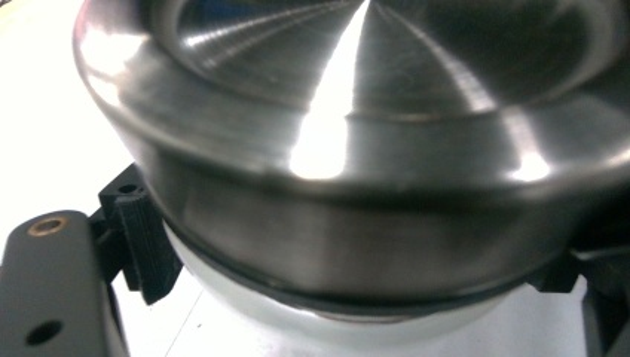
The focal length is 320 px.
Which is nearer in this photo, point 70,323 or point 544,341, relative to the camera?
point 70,323

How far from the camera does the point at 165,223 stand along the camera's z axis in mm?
80

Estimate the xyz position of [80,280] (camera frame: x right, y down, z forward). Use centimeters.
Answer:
(-4.2, 1.8, 5.7)

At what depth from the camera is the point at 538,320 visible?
172 millimetres

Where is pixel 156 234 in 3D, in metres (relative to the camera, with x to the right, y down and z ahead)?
(-0.039, 0.014, 0.079)

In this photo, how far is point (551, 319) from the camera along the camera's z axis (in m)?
0.172

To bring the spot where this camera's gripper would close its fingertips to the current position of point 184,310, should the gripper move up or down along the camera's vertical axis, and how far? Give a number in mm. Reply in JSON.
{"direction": "down", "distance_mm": 77}

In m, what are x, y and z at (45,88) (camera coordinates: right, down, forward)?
(-0.230, -0.077, 0.272)

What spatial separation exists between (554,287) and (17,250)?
0.388 feet

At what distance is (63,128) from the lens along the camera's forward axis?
249mm

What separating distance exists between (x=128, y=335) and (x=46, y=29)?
0.320 m

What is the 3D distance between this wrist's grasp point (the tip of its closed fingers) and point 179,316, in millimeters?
132

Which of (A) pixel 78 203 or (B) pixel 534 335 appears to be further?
(A) pixel 78 203

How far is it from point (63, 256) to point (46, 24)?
0.381m

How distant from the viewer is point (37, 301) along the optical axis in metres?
0.053

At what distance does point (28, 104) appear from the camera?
263mm

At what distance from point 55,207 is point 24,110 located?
108 millimetres

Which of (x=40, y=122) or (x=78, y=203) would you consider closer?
(x=78, y=203)

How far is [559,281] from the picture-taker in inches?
3.04

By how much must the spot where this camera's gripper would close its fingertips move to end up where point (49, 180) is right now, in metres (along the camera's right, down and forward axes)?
(-0.191, 0.006, 0.117)

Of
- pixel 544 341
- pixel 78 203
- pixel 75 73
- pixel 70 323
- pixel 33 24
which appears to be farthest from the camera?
pixel 33 24

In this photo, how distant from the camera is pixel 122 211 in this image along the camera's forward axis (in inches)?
2.84

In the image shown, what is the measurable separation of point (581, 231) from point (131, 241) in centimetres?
10.3

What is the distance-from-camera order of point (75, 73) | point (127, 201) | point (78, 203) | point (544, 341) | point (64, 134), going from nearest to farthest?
point (127, 201)
point (544, 341)
point (78, 203)
point (64, 134)
point (75, 73)

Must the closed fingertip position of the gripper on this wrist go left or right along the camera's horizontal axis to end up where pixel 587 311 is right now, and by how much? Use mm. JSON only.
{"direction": "right", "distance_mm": 51}

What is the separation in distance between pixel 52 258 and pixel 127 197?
0.059 feet

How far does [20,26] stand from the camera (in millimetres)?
323
